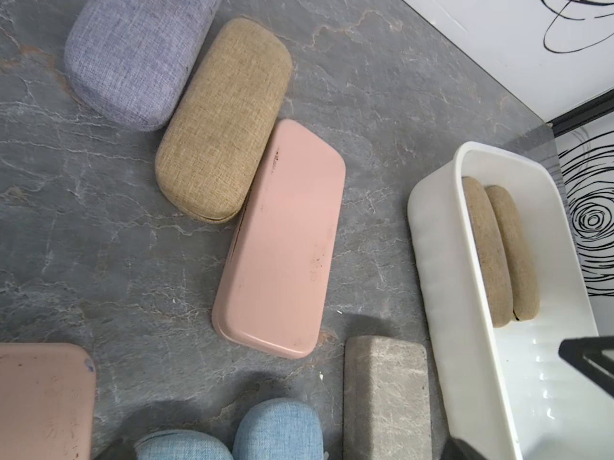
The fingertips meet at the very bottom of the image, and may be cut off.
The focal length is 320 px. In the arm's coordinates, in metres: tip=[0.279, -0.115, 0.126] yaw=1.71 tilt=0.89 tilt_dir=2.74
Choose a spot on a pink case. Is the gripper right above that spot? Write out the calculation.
Pink case: at (269, 304)
Going straight down, the gripper lands at: (182, 404)
Offset right in the picture ≈ 0.041 m
Offset up in the picture ≈ 0.057 m
Picture right, in the arm's axes = (cos(yaw), sin(yaw)) = (cos(1.71), sin(1.71)) = (-0.139, 0.990)
Picture up, in the arm's axes = (-sin(yaw), cos(yaw)) = (-0.990, -0.139)
Move = offset right * picture right + offset up * picture up = 0.041 * (-0.139, 0.990) + 0.057 * (-0.990, -0.139) = (-0.062, 0.033) m
New position = tip + move = (0.279, -0.115) + (-0.062, 0.033) = (0.217, -0.082) m
Length of the move = sqrt((-0.062)^2 + 0.033^2) = 0.070 m
Lined up (within 0.02 m)? 0.070 >= 0.02, so no
